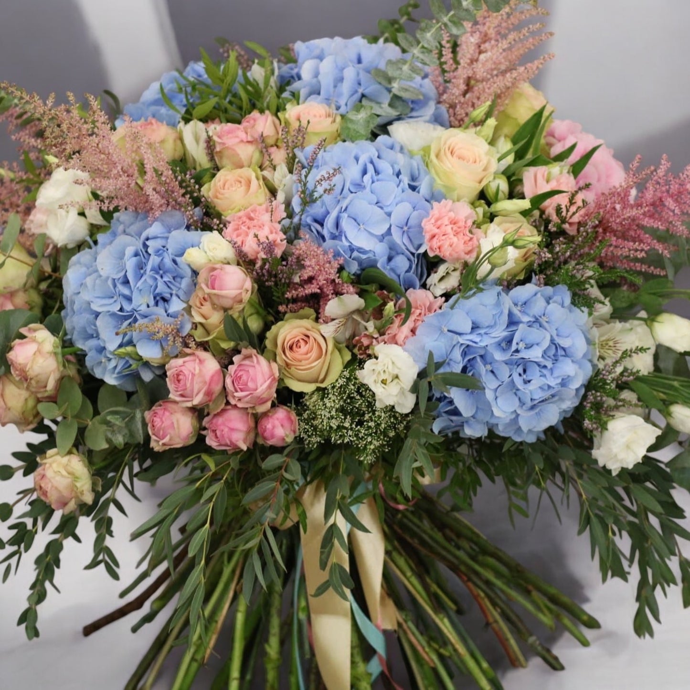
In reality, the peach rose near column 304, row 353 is 0.070 m wide.
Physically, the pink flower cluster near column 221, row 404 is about 0.124 m in length.
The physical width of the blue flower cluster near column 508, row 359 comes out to 0.146 m.
